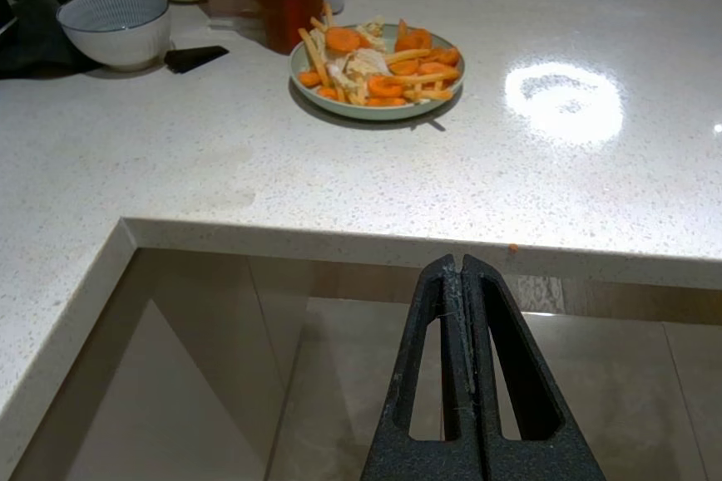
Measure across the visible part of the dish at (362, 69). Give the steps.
Real size ≈ 19.6 cm
Opposite edges: (289, 69), (464, 69)
Size in the image = 464 - 289 = 175 px
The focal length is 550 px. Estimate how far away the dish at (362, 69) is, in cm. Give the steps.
Distance from the camera = focal length · real size / size in the image = 550 · 19.6 / 175 = 61.6 cm
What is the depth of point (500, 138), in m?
0.57
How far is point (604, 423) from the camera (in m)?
1.31
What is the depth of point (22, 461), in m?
0.39
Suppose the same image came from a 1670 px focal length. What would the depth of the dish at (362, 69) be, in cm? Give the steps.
Distance from the camera = focal length · real size / size in the image = 1670 · 19.6 / 175 = 187.0 cm
